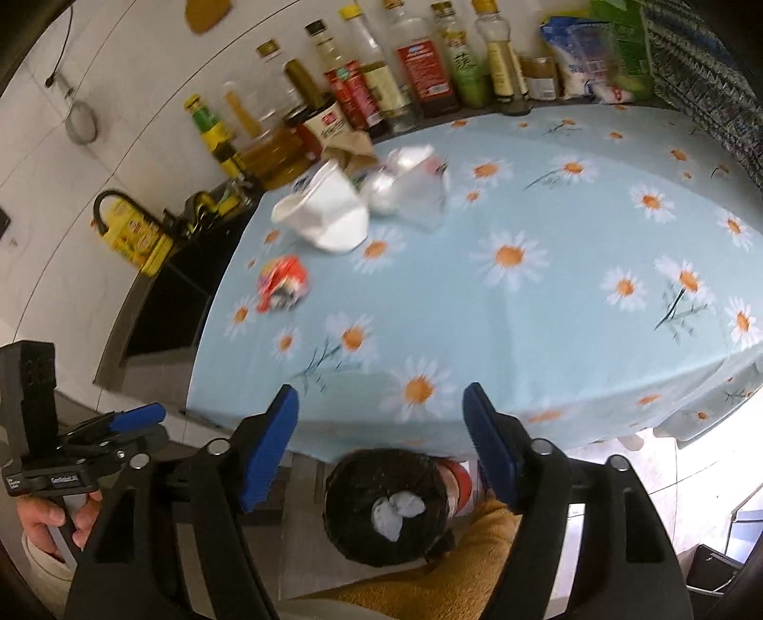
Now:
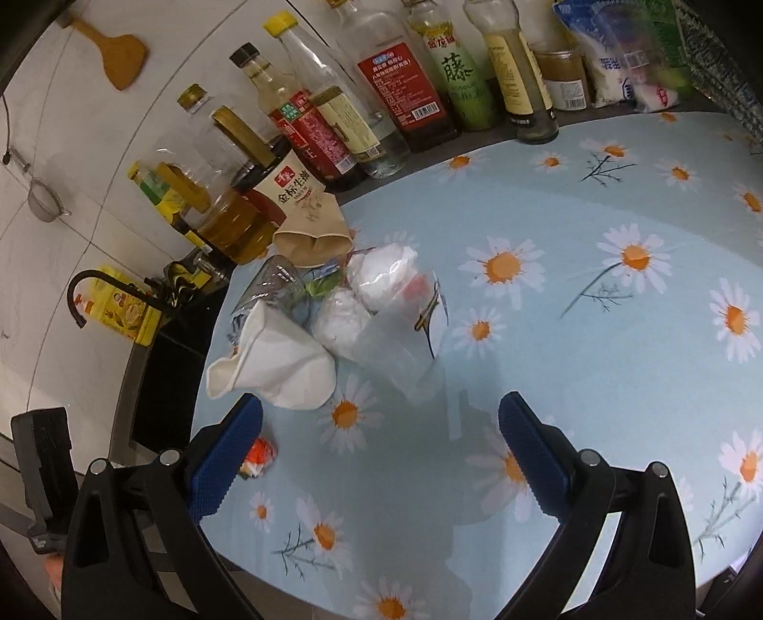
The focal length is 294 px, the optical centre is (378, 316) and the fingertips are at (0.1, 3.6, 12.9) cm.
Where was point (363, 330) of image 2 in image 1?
[399, 182]
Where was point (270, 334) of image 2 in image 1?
[337, 176]
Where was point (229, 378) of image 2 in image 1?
[295, 205]
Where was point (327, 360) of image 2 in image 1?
[366, 213]
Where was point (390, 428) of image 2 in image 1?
[412, 250]
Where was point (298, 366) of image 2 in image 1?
[346, 211]
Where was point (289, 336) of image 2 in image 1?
[347, 183]
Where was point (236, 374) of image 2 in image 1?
[301, 204]
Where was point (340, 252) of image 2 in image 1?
[369, 168]
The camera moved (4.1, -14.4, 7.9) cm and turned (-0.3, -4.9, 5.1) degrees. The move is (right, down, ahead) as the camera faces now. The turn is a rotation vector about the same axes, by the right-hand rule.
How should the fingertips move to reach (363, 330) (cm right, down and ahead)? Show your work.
Match in image 1: (399, 182)
Lens distortion: too large to triangulate
Estimated depth ≈ 18.3 cm
Right of the camera = (x − centre x) × depth / focal length = (363 − 378) × 18.3 / 294 = -0.9 cm
Down from the camera = (y − centre y) × depth / focal length = (330 − 316) × 18.3 / 294 = 0.9 cm
Offset = (right, down, depth) − fingertips = (-0.9, 0.9, 18.3) − (0.1, 3.6, 12.9) = (-1.0, -2.7, 5.4) cm
Would closing now pinch that exact spot? no
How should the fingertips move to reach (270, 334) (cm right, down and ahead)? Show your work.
Match in image 1: (337, 176)
Lens distortion: too large to triangulate
Estimated depth ≈ 17.9 cm
Right of the camera ≈ -6.9 cm
Down from the camera ≈ 1.2 cm
Offset = (right, down, depth) − fingertips = (-6.9, 1.2, 17.9) − (0.1, 3.6, 12.9) = (-7.0, -2.4, 5.0) cm
Would closing now pinch that exact spot? no
